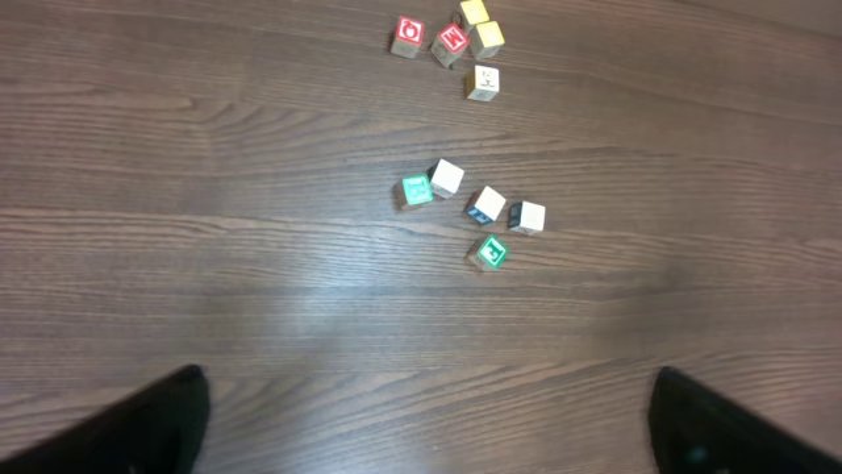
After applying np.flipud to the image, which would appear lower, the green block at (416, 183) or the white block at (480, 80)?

The white block.

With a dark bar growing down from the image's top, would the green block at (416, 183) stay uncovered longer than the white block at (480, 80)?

Yes.

